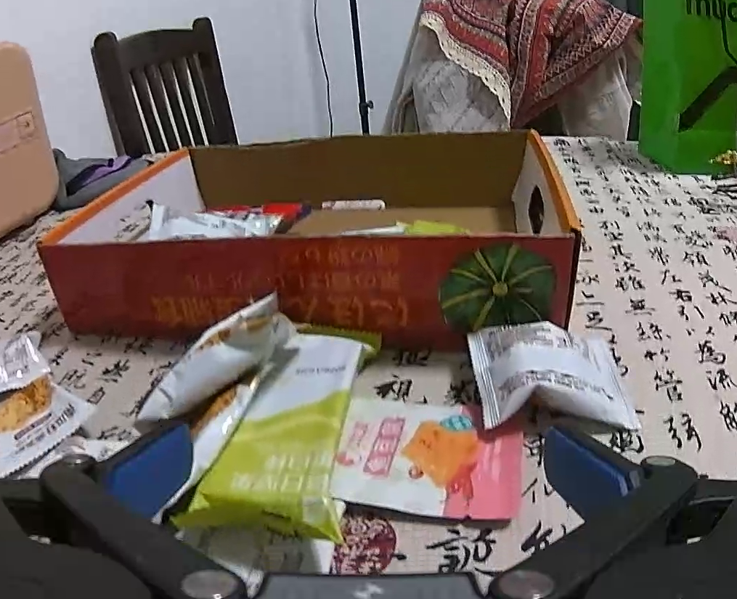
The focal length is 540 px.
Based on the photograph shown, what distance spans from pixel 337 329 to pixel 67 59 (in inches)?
33.29

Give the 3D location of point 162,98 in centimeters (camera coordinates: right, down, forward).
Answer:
(-43.5, -42.4, 102.6)

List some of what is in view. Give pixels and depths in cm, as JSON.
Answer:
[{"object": "green bag", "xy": [711, 59], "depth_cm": 46.4}, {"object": "gold-and-white packet", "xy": [28, 407], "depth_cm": 25.0}, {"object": "open red cardboard box", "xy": [311, 284], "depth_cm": 27.9}, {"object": "pink-and-white packet", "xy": [435, 458], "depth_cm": 21.7}, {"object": "lime green packet", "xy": [282, 451], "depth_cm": 17.9}, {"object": "standing silver packet", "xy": [217, 356], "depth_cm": 20.5}]

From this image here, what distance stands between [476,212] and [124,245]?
0.294 m

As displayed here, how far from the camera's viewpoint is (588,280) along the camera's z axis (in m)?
0.343

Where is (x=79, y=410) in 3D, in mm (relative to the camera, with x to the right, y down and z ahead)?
(-148, 57, 245)

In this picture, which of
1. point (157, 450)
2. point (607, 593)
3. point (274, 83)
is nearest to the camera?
point (607, 593)

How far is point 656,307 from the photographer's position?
0.308 meters

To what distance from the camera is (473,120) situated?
109.2 cm

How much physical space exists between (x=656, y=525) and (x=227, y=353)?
17.0 centimetres

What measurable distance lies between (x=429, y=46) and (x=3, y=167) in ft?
3.144

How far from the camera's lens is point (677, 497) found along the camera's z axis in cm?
7.2

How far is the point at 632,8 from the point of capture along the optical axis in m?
1.617

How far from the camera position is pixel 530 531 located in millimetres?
184

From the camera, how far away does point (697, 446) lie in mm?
205

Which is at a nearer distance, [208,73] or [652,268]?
[652,268]

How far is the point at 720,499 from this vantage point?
2.94 inches

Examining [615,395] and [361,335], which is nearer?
[615,395]
